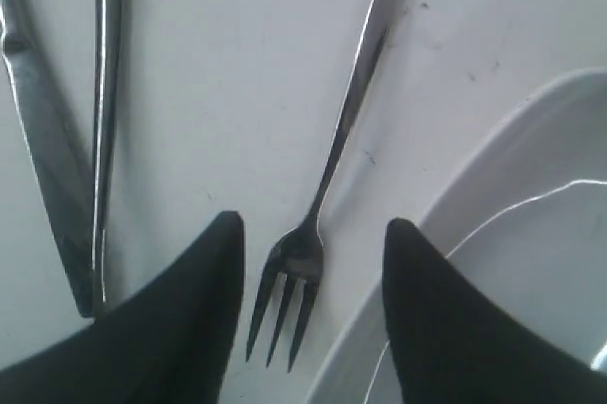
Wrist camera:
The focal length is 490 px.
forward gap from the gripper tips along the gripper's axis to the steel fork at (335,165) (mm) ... 76
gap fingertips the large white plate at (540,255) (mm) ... 121
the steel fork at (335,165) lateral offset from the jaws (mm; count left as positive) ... -8
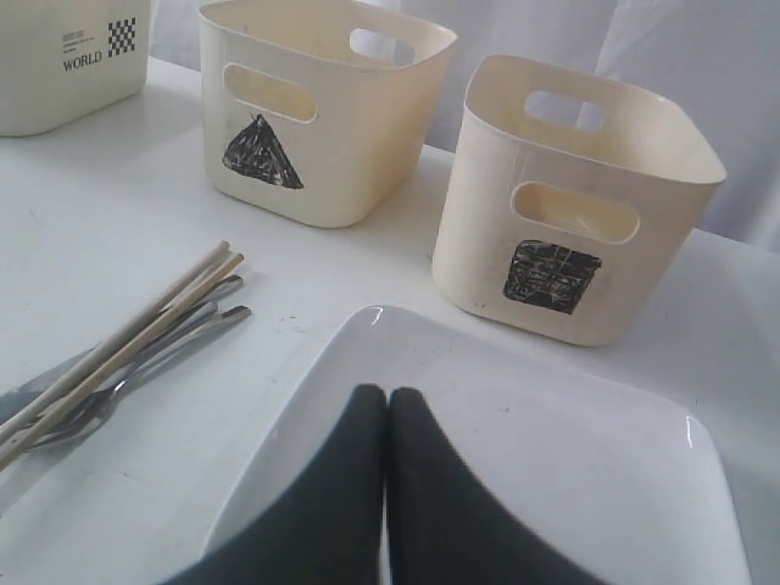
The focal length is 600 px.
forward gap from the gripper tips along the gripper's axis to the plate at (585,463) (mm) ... 191
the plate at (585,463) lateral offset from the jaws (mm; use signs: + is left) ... -118
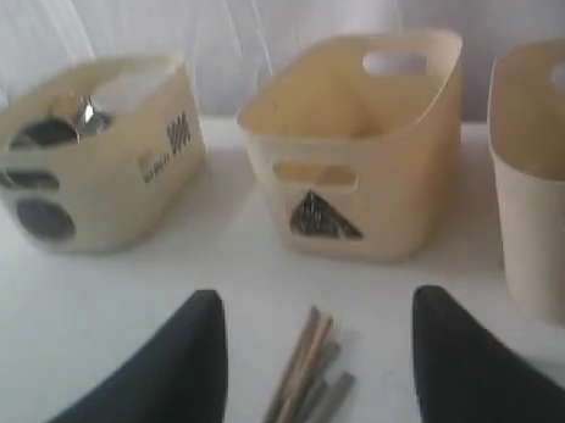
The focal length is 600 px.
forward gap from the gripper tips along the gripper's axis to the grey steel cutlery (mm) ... 240
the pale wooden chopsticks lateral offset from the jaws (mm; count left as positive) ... +9
